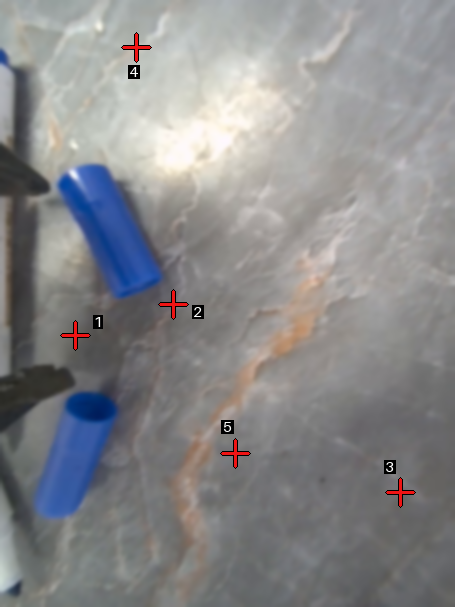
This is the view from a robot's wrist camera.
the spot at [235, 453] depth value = 90 millimetres.
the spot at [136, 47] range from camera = 86 millimetres.
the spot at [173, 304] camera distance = 91 millimetres.
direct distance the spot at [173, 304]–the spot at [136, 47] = 73 millimetres.
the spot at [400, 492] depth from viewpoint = 80 millimetres.
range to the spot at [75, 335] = 100 millimetres.
